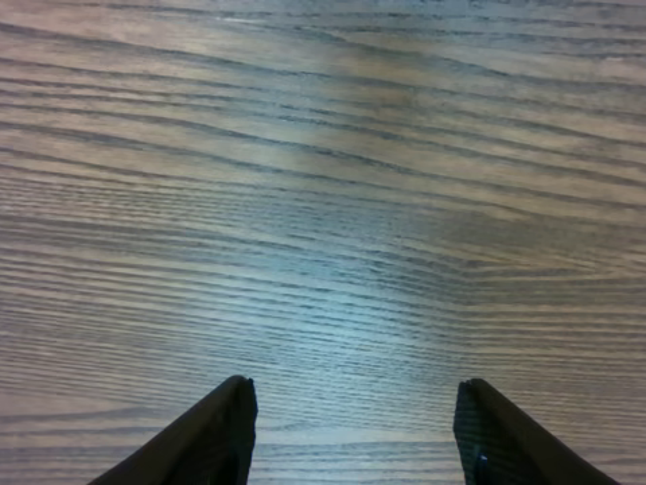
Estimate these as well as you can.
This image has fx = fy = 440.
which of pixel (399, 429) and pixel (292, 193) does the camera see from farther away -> pixel (399, 429)
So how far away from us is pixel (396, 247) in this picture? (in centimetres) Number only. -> 16.1
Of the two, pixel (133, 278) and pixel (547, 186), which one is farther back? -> pixel (133, 278)
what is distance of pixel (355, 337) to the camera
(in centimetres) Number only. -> 17.9
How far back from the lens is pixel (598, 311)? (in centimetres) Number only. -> 16.3
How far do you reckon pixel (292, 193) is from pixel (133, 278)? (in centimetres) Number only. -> 7.4
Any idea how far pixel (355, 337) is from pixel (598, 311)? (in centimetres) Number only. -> 9.6
